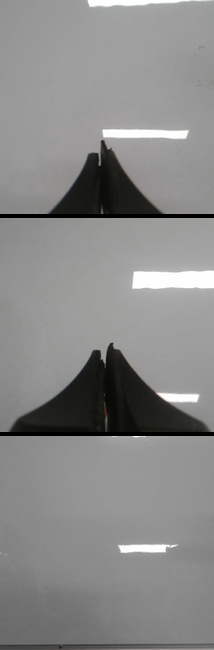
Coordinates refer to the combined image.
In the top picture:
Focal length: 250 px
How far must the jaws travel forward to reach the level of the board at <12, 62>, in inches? Something like 12.5 inches.
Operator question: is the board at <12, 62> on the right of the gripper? No
